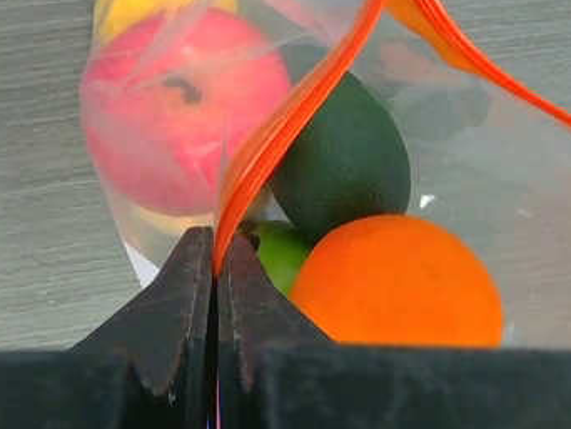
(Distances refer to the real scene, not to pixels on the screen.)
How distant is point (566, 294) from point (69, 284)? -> Roughly 30.0 cm
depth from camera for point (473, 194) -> Roughly 40.3 cm
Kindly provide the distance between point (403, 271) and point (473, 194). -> Roughly 18.6 cm
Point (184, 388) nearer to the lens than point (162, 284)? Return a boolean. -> True
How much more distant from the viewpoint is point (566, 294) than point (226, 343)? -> Roughly 34.0 cm
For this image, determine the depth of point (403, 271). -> Roughly 23.4 cm
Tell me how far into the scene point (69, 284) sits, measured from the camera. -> Roughly 34.7 cm
